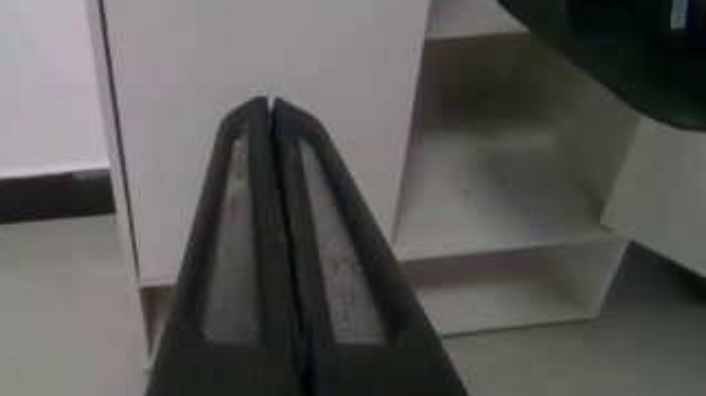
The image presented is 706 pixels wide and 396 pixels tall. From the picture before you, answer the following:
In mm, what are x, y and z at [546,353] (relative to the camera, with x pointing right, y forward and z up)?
(214, 884, -176)

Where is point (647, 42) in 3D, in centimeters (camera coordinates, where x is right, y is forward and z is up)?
(17.5, 46.7, 9.5)

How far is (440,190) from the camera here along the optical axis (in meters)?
0.839

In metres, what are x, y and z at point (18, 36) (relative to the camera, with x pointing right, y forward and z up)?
(-0.386, 0.759, 0.187)

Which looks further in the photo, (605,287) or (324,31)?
(605,287)

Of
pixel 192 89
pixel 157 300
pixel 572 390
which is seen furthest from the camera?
pixel 572 390

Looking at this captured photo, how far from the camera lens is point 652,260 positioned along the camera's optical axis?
0.994 metres

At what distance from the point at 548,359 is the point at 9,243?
670mm

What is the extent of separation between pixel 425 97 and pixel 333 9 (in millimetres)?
397

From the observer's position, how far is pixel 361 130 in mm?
643

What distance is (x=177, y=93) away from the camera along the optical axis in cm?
56.3

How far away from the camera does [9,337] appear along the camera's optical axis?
77.3 cm

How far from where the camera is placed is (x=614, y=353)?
2.940ft

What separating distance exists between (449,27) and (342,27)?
0.552 feet

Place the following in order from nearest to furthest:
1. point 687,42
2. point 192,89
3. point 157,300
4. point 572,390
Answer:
point 687,42 < point 192,89 < point 157,300 < point 572,390

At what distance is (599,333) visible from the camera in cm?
91.5

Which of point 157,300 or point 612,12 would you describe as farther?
point 157,300

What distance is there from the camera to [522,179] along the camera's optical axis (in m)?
0.864

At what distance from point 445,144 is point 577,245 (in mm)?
189

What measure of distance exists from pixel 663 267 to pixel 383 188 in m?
0.485

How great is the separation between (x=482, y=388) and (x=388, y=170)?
299 mm

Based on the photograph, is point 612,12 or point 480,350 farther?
point 480,350

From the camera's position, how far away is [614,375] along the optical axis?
87.5 cm
